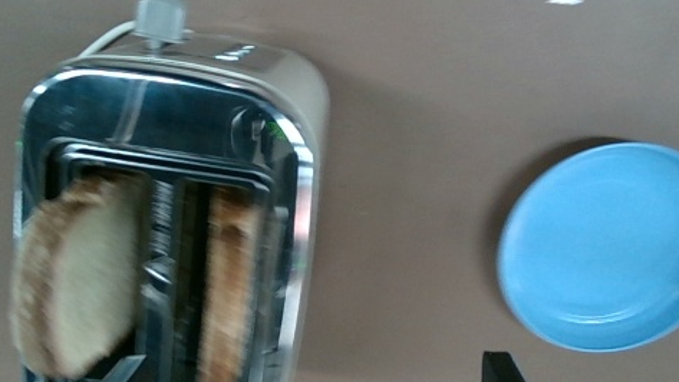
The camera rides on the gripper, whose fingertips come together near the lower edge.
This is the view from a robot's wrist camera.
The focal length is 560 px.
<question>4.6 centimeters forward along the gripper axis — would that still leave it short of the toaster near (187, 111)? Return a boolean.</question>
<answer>True</answer>
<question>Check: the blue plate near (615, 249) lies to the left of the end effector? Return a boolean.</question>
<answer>False</answer>
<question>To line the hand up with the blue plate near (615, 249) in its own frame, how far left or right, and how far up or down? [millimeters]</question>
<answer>Right: 240 millimeters, down: 51 millimeters.</answer>
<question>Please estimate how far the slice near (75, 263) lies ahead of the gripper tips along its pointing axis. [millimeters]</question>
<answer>96 millimeters.</answer>
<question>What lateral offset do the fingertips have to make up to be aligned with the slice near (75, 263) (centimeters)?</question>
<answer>Left: 12.2 centimeters.</answer>
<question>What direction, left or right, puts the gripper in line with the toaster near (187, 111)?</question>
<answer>Left.</answer>
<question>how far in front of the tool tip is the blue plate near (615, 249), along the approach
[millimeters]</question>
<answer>325 millimeters.</answer>
